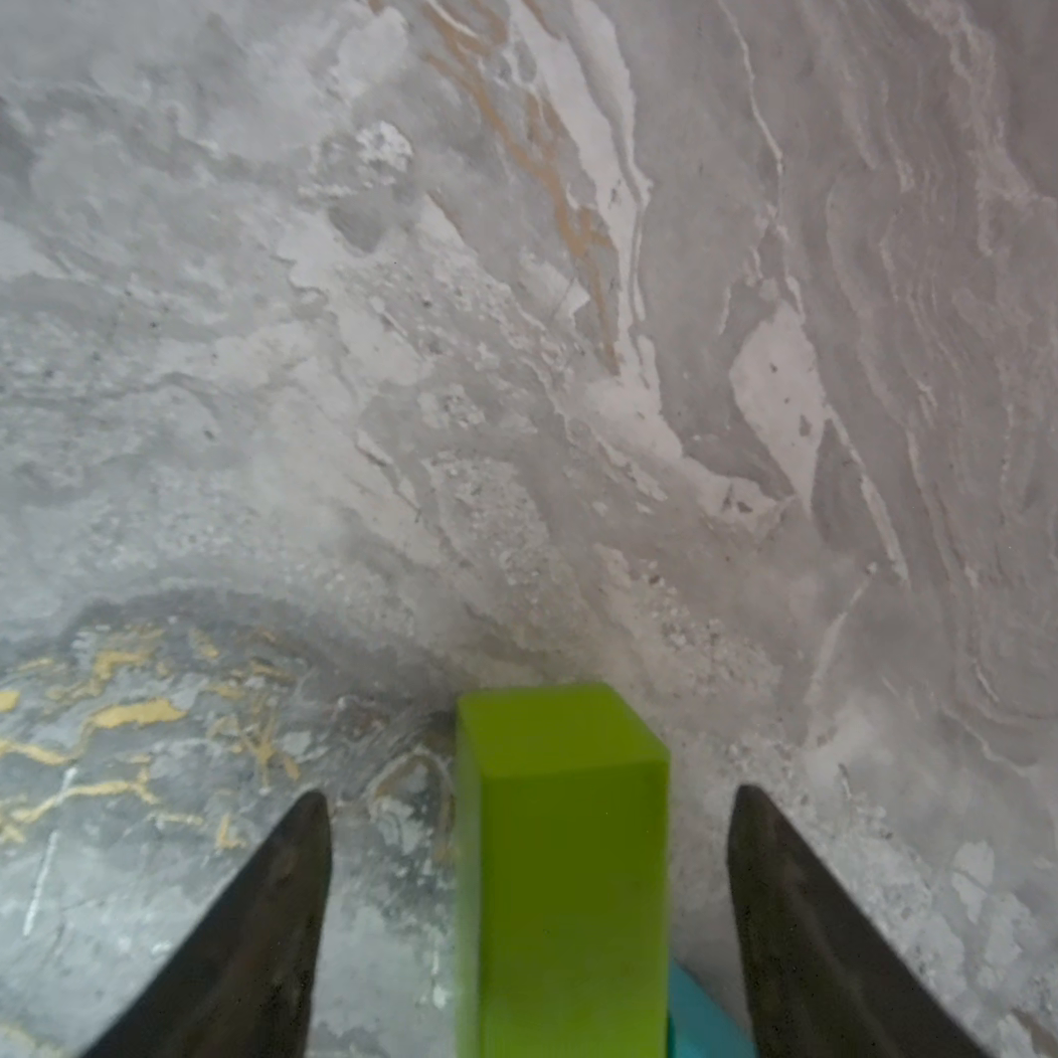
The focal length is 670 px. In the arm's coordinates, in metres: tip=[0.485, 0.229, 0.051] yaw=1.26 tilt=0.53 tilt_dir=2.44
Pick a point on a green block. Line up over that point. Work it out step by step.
Green block: at (560, 843)
Spot straight below the gripper: (539, 827)
Error right in the image ~ 0.003 m
Error up in the image ~ -0.002 m
Image right, in the arm's axes = (cos(yaw), sin(yaw)) = (cos(1.26), sin(1.26)) = (0.306, 0.952)
Image up, in the arm's axes = (-sin(yaw), cos(yaw)) = (-0.952, 0.306)
Move = error right * image right + error up * image up = 0.003 * (0.306, 0.952) + (-0.002) * (-0.952, 0.306) = (0.003, 0.002) m
Target = tip + move = (0.485, 0.229) + (0.003, 0.002) = (0.488, 0.231) m
Distance to move = sqrt(0.003**2 + 0.002**2) = 0.004 m
Already lined up (within 0.02 m)? 0.004 < 0.02, so yes
